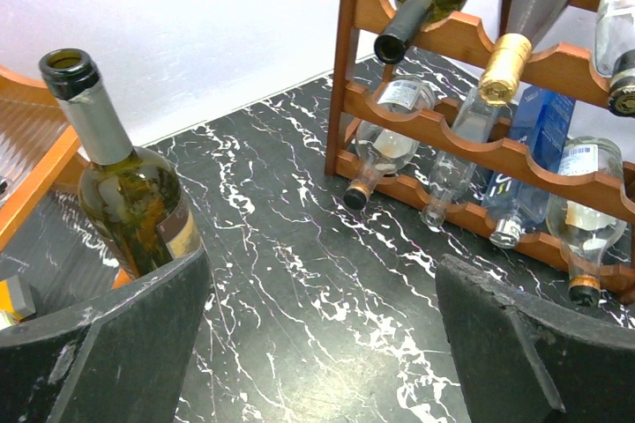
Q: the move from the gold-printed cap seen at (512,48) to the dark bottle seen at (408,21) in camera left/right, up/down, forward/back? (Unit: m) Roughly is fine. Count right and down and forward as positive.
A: -0.08, -0.04, 0.03
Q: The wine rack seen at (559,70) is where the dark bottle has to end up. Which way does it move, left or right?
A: right
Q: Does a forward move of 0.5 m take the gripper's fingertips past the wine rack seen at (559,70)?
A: yes
